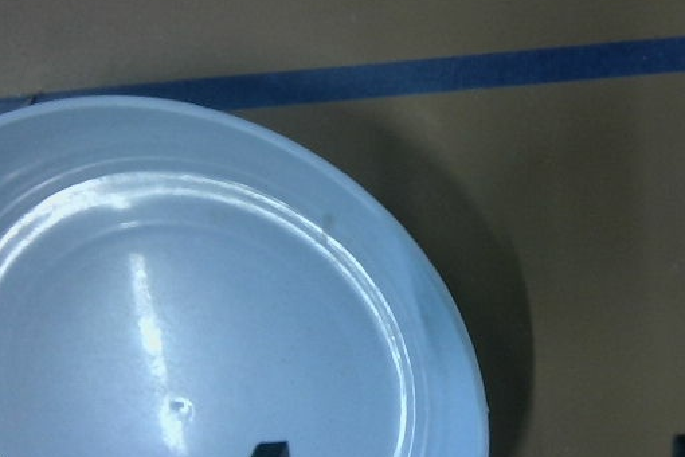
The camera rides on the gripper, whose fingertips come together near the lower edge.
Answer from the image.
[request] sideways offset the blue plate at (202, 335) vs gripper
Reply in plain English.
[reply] Approximately 8.5 centimetres left.
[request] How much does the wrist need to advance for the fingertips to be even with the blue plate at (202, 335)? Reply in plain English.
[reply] 4.1 centimetres ahead.
